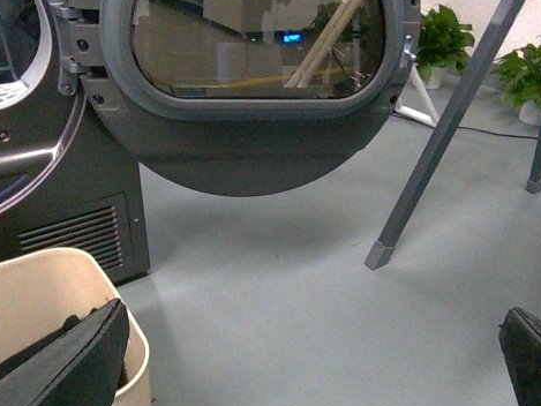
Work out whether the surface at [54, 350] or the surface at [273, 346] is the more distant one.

surface at [273, 346]

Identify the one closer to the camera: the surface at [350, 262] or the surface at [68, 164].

surface at [68, 164]

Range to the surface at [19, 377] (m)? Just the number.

0.071

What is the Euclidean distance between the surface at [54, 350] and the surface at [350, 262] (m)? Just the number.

0.955

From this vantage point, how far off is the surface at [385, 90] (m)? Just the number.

0.771

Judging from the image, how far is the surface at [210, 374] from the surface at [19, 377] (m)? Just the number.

0.690

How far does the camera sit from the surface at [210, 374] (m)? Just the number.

0.714

